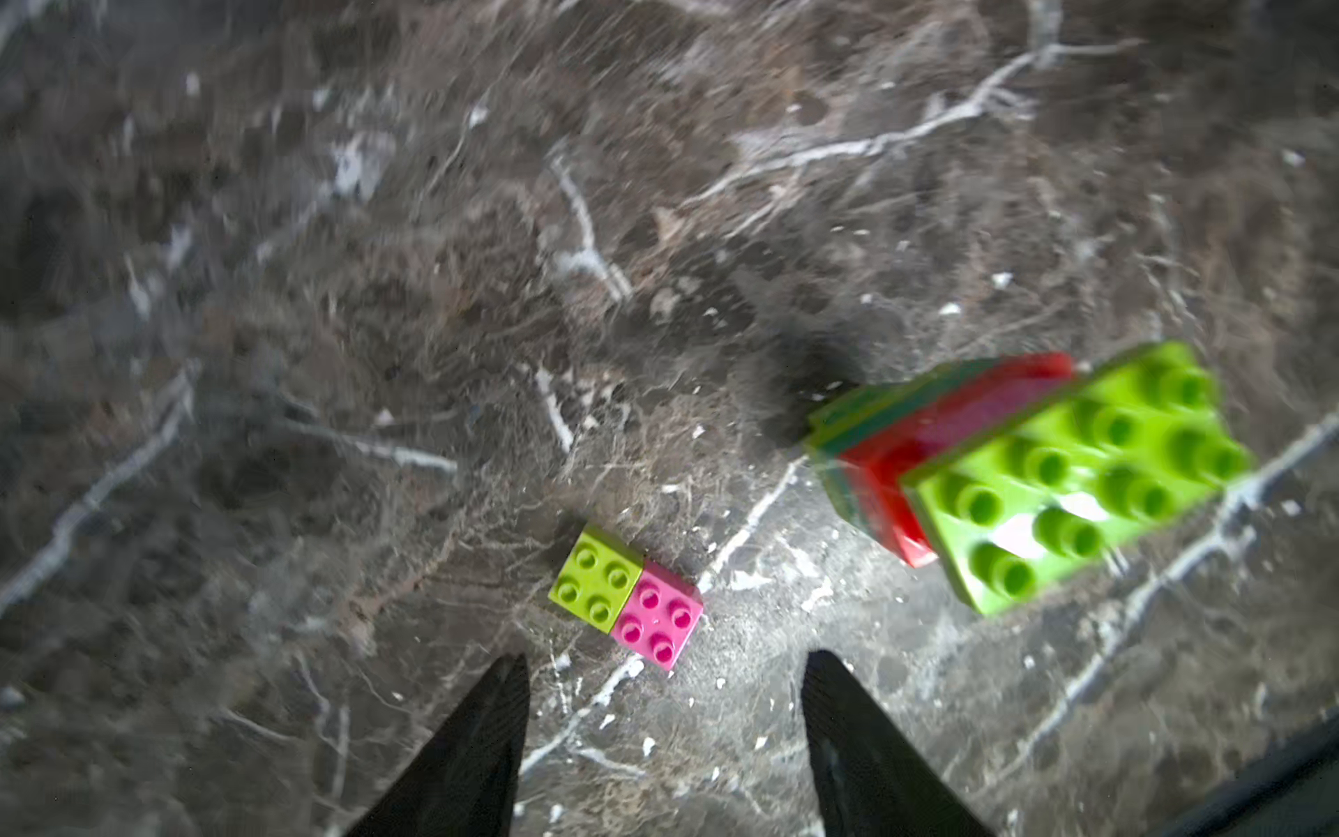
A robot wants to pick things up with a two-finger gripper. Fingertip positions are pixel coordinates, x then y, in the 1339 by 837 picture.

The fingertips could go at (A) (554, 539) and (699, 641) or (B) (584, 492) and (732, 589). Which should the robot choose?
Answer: A

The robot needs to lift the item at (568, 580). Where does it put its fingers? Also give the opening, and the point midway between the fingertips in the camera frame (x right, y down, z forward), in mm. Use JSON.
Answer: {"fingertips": [[600, 642], [657, 536]], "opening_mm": 54, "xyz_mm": [-14, 80, 221]}

